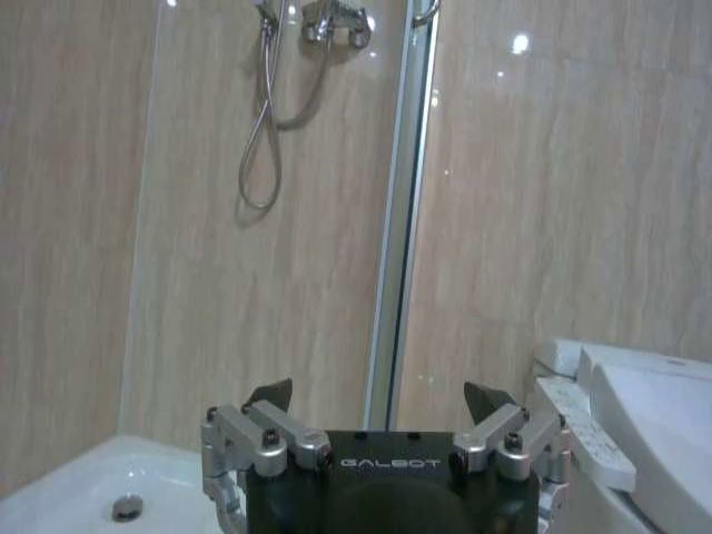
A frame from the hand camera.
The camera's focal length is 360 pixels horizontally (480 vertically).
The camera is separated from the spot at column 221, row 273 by 111.4 centimeters.
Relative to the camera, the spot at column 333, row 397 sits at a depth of 108.9 centimeters.
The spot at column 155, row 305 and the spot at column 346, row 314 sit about 59.6 centimeters from each other.
